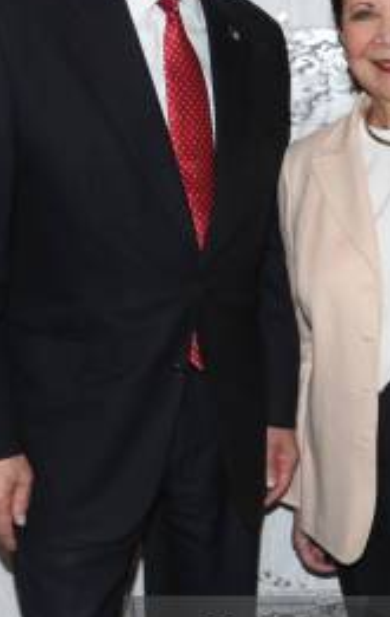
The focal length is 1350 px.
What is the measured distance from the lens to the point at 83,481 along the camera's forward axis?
7.02 ft

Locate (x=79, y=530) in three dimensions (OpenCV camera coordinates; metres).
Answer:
(-0.18, 0.35, 2.13)

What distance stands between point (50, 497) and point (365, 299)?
0.59 meters

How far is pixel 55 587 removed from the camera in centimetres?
213

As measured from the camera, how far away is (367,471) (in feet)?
7.03

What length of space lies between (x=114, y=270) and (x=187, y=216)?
14 centimetres

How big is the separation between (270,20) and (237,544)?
95 cm

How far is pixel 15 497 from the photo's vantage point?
84.2 inches

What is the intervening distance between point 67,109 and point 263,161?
0.38m

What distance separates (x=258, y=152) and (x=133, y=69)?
0.28 m

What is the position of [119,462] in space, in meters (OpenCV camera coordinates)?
(-0.12, 0.25, 2.15)

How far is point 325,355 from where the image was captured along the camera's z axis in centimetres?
220

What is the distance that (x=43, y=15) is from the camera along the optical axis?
83.4 inches

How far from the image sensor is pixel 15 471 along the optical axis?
83.4 inches

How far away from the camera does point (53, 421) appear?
7.07 feet

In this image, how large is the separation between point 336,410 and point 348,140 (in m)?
0.44

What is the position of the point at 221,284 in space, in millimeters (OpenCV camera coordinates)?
(42, -37, 2184)

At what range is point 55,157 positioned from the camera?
208 cm
